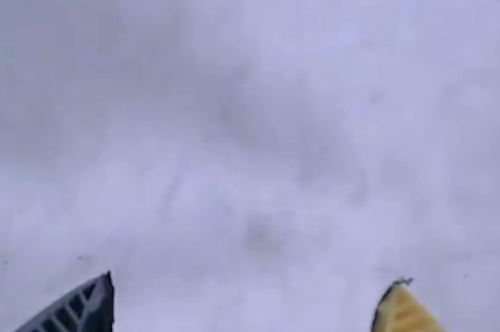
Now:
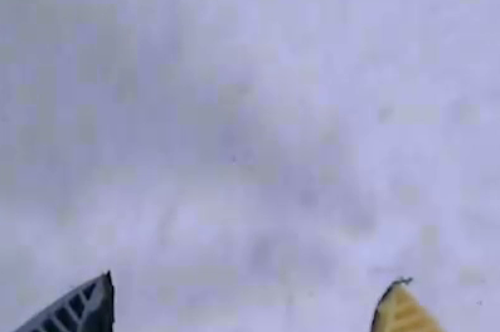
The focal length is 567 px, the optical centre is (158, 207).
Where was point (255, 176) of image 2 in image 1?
[251, 156]
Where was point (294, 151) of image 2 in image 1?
[289, 132]
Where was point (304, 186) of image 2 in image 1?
[298, 166]
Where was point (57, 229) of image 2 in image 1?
[61, 204]
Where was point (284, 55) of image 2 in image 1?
[280, 40]
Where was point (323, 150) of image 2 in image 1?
[317, 131]
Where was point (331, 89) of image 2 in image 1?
[326, 73]
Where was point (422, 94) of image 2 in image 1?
[413, 79]
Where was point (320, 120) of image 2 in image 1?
[315, 102]
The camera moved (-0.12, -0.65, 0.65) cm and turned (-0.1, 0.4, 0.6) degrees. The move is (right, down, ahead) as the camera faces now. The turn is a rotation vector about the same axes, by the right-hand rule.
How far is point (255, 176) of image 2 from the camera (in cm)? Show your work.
Same point in image 1: (251, 156)
Lens distortion: small
Without the rotation = (251, 156) rotated by (0.1, -0.4, -0.6) degrees = (246, 154)
Shift in y = 154 − 176 = -22 px
Pixels from centre = 154 − 207 = -53 px
Depth = (focal length × move down − pixels from centre × move ahead) / shift = (567 × (-0.65) − (-53) × 0.65) / (-22) = (-368.55 − (-34.45)) / (-22) = -334.1 / (-22) = 15.2 cm
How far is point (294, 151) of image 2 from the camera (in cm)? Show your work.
Same point in image 1: (289, 132)
Lens distortion: small
Without the rotation = (289, 132) rotated by (0.1, -0.4, -0.6) degrees = (284, 130)
Shift in y = 130 − 151 = -21 px
Pixels from centre = 130 − 207 = -77 px
Depth = (focal length × move down − pixels from centre × move ahead) / shift = (567 × (-0.65) − (-77) × 0.65) / (-21) = (-368.55 − (-50.05)) / (-21) = -318.5 / (-21) = 15.2 cm
